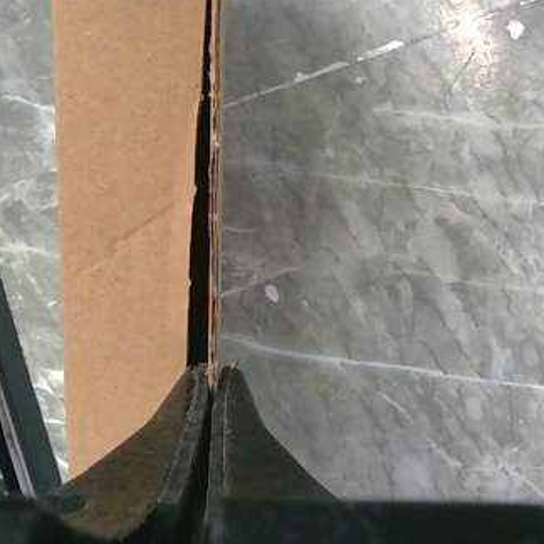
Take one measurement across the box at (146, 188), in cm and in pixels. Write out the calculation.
True span ≈ 3.3 cm
Endpoints: (59, 188), (215, 188)
Apparent span = 215 - 59 = 156 px
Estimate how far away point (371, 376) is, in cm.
28.7
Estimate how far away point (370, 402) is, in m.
0.29
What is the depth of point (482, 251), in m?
0.27
